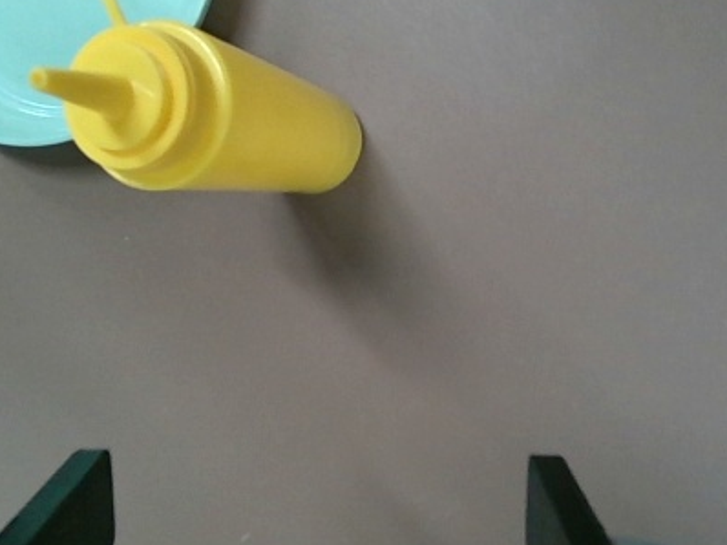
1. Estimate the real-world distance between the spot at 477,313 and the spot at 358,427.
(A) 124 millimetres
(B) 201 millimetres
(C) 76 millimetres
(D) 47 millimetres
(C) 76 millimetres
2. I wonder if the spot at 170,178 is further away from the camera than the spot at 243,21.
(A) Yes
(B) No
(B) No
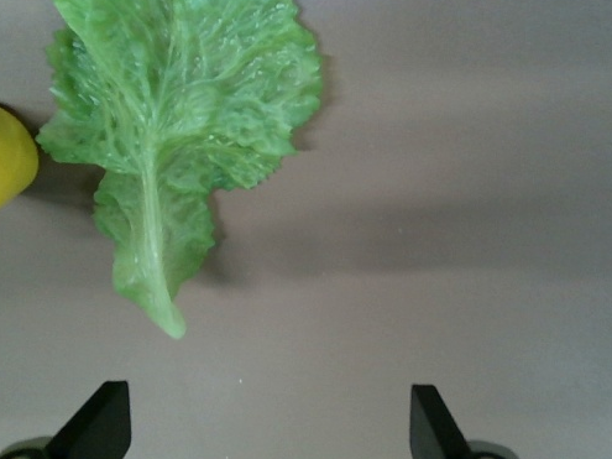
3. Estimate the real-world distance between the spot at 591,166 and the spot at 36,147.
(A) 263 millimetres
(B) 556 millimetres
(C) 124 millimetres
(A) 263 millimetres
